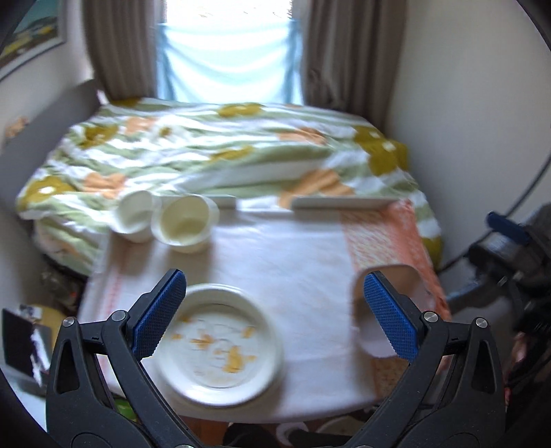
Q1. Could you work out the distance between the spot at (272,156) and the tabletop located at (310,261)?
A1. 0.470 metres

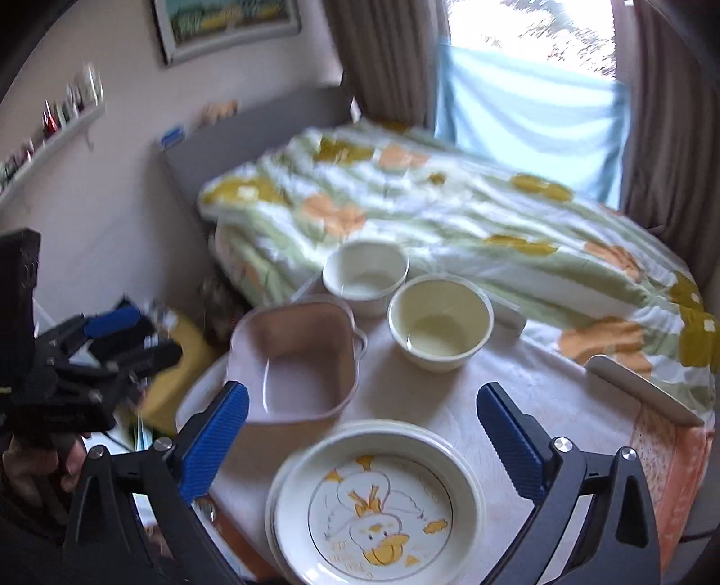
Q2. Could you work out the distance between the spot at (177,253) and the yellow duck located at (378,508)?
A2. 1.308 metres

